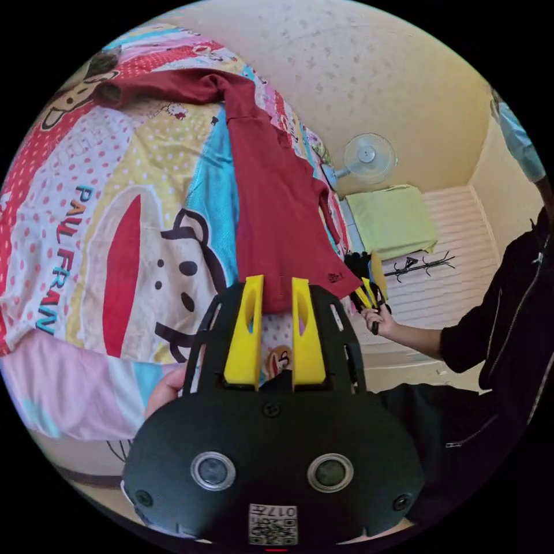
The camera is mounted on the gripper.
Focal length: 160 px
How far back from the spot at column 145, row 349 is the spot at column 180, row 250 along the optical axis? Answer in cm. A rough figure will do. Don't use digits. Six centimetres
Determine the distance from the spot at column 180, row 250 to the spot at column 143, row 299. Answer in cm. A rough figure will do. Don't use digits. Seven centimetres
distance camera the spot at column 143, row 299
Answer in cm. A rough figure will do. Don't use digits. Twelve centimetres
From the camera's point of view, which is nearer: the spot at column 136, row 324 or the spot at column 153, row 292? The spot at column 136, row 324
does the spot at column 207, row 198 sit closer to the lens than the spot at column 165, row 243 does No
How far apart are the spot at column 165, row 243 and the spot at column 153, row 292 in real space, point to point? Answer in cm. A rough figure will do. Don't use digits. Six centimetres
